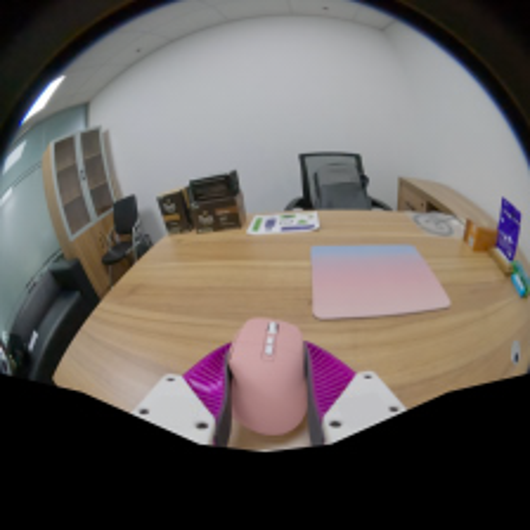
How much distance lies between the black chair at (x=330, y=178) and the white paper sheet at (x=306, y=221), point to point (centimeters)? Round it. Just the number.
69
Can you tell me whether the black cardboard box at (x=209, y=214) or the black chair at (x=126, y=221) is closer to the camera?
black cardboard box
